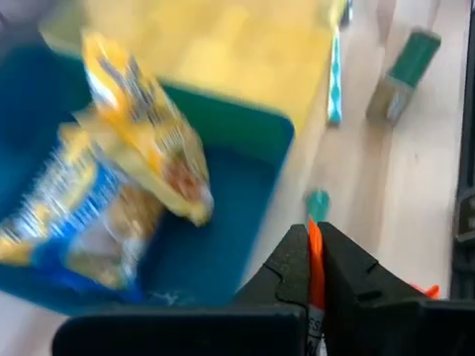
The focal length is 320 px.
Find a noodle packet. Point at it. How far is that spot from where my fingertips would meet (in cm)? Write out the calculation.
Where the fingertips would meet: pixel (306, 237), depth ≈ 11.0 cm
Noodle packet: pixel (147, 139), depth ≈ 21.0 cm
Forward = object depth - fingertip depth = 21.0 - 11.0 = 10.0 cm
Right of the fingertips ≈ -9.5 cm
Down from the fingertips ≈ -4.6 cm
Distance = √(forward² + right² + down²) = √(10.0² + (-9.5)² + (-4.6)²) = 14.5 cm
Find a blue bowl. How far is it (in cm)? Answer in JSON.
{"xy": [35, 89], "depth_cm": 29.5}
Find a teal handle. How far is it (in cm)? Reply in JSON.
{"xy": [317, 202], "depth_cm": 29.7}
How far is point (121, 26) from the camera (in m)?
0.387
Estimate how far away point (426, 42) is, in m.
0.316
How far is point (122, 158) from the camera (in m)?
0.197
